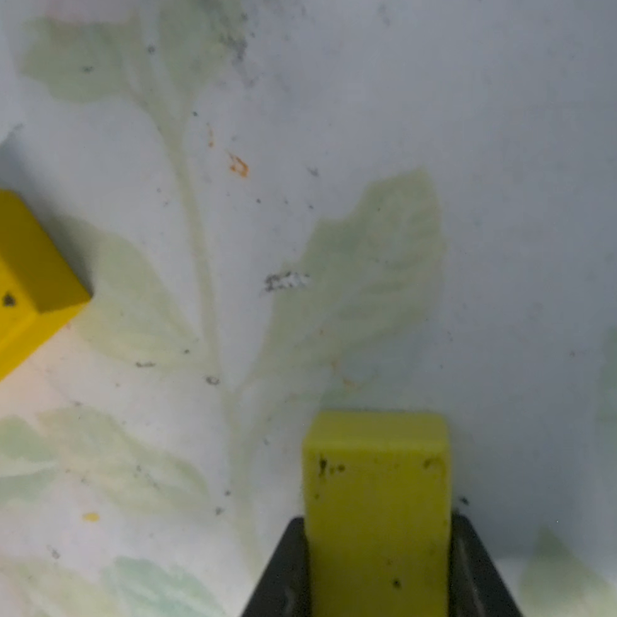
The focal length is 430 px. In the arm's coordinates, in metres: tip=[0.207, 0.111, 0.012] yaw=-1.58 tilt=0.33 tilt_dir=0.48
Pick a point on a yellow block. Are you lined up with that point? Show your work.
Yellow block: pixel (374, 467)
Going straight down, the gripper lands at: (366, 529)
Error right in the picture ~ 0.004 m
Error up in the picture ~ 0.021 m
Picture right, in the arm's axes = (cos(yaw), sin(yaw)) = (cos(-1.58), sin(-1.58)) = (-0.009, -1.000)
Picture up, in the arm's axes = (-sin(yaw), cos(yaw)) = (1.000, -0.009)
Move = error right * picture right + error up * picture up = 0.004 * (-0.009, -1.000) + 0.021 * (1.000, -0.009) = (0.021, -0.004) m
Target = tip + move = (0.207, 0.111) + (0.021, -0.004) = (0.228, 0.107) m
Length of the move = sqrt(0.021**2 + (-0.004)**2) = 0.021 m
Lined up (within 0.02 m)? 0.021 >= 0.02, so no
